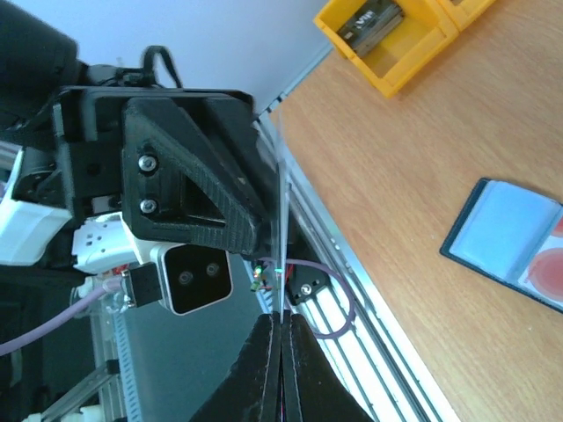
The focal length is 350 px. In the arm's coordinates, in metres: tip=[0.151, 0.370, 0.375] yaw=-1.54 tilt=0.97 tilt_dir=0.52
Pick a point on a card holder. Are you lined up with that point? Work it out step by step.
Card holder: pixel (505, 236)
Going straight down, the gripper lands at: (471, 339)
Error right in the picture ≈ 0.052 m
Error up in the picture ≈ 0.102 m
Picture right, in the arm's axes = (cos(yaw), sin(yaw)) = (cos(-1.54), sin(-1.54)) = (0.031, -1.000)
Picture up, in the arm's axes = (-sin(yaw), cos(yaw)) = (1.000, 0.031)
Move = error right * picture right + error up * picture up = 0.052 * (0.031, -1.000) + 0.102 * (1.000, 0.031) = (0.104, -0.049) m
New position = tip + move = (0.151, 0.370) + (0.104, -0.049) = (0.255, 0.321) m
Distance to move = sqrt(0.104^2 + (-0.049)^2) = 0.115 m
Lined up (within 0.02 m)? 0.115 >= 0.02, so no
